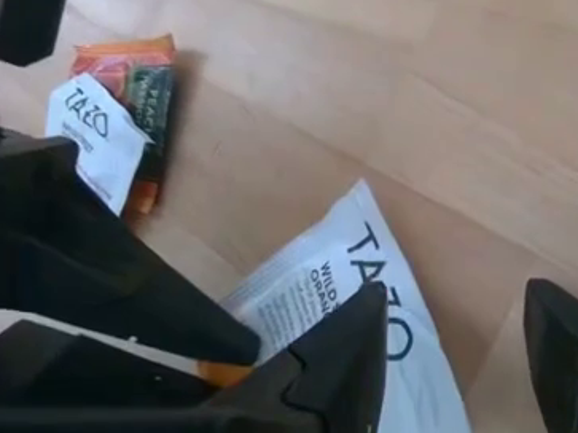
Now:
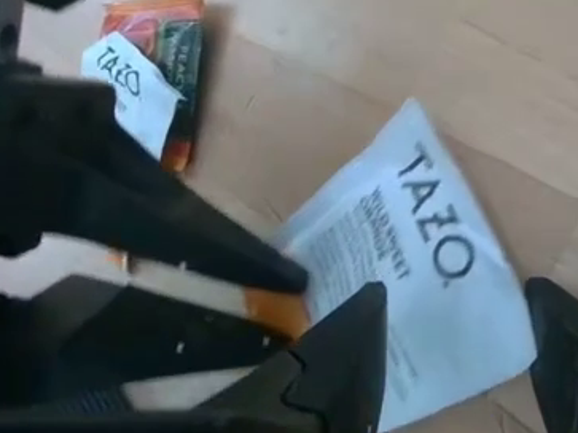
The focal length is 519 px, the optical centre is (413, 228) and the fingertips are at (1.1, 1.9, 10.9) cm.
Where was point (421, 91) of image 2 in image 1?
[381, 145]
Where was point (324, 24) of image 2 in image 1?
[290, 76]
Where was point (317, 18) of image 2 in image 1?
[285, 70]
